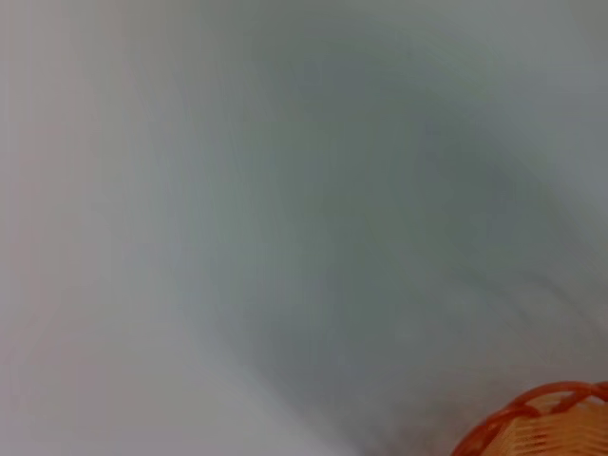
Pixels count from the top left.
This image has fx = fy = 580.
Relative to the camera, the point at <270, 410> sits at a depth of 21 cm.
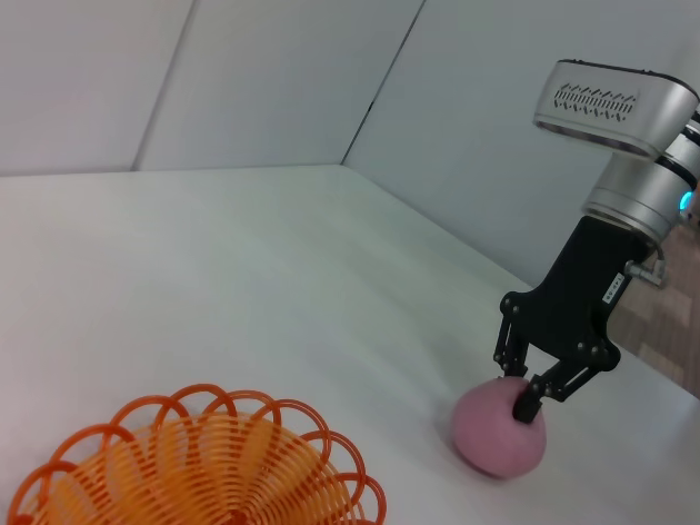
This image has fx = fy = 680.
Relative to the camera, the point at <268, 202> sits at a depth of 66 cm.
